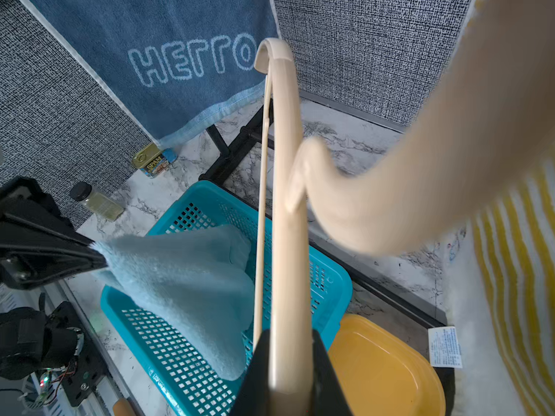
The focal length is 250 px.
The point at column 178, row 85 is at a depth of 360 millimetres.
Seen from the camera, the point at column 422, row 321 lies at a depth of 363 millimetres.
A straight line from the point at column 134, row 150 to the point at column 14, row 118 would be 247 millimetres long.
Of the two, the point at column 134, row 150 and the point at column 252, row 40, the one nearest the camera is the point at column 252, row 40.
